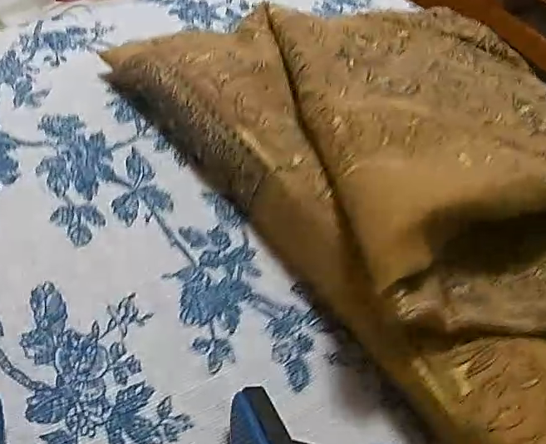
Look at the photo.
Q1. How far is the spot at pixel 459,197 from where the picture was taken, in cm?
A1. 14.5 centimetres

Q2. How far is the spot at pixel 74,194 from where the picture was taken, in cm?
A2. 17.4 centimetres

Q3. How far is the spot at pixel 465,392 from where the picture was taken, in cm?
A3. 13.4 centimetres

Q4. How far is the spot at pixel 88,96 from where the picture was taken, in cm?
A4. 21.5 centimetres

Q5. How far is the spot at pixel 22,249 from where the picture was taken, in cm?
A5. 15.2 centimetres

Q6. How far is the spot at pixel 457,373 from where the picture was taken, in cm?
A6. 13.8 centimetres

